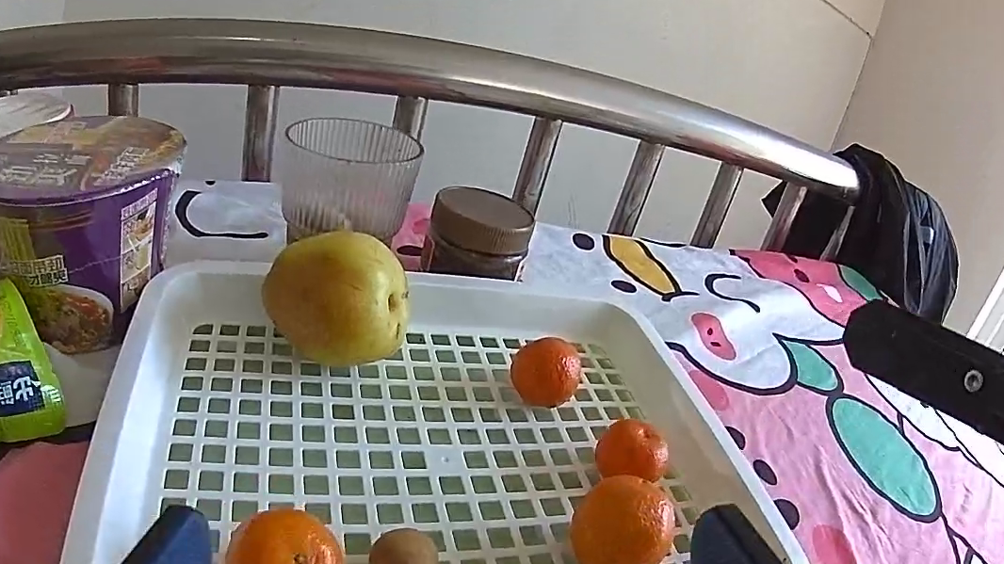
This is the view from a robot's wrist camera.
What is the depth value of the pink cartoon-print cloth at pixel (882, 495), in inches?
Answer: 13.1 inches.
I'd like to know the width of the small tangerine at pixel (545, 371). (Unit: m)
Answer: 0.039 metres.
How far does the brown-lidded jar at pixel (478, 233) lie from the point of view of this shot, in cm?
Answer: 36.5 centimetres.
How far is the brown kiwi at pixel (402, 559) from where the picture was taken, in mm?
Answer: 202 millimetres.
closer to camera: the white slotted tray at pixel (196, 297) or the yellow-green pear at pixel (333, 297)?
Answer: The yellow-green pear.
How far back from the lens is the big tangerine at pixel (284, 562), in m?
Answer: 0.180 metres.
